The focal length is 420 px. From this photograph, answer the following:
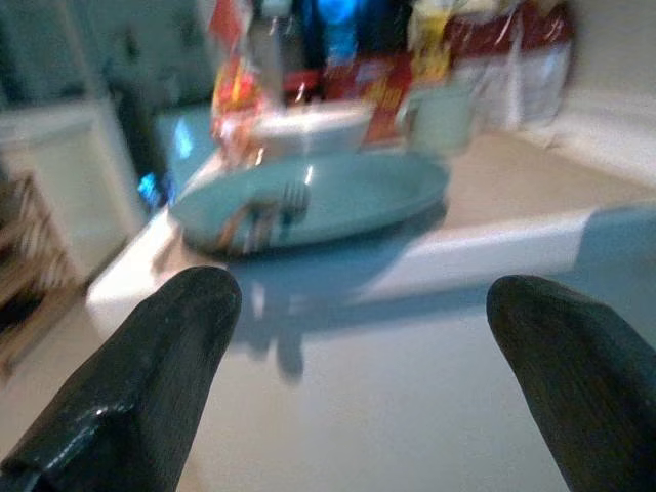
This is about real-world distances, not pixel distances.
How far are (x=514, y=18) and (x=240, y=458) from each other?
628 mm

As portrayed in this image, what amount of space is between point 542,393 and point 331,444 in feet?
1.152

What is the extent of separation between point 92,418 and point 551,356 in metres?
0.076

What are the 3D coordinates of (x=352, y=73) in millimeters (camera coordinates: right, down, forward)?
(28, -244, 584)

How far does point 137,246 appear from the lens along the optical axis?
0.367 metres

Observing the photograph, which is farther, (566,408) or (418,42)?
(418,42)

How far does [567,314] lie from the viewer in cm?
7.5

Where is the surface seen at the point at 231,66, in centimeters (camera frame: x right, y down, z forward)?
(-14.3, -25.5, 58.6)

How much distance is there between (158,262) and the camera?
12.83 inches

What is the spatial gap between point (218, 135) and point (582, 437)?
0.577 meters

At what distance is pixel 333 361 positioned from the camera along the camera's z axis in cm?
34.2

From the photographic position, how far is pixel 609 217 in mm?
297

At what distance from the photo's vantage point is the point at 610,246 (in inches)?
11.82

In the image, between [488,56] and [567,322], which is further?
[488,56]

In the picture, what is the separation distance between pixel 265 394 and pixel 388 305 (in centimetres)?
13.4

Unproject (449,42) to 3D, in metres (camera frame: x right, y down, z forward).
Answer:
(0.166, -0.289, 0.586)

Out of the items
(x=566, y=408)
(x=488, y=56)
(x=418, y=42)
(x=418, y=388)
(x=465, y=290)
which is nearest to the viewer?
(x=566, y=408)

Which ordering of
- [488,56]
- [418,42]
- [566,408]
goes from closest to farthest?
[566,408], [488,56], [418,42]

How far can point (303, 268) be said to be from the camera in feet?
0.933

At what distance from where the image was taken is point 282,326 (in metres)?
0.317

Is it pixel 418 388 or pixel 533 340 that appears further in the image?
pixel 418 388

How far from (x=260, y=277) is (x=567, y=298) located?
227mm

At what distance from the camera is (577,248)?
299 mm
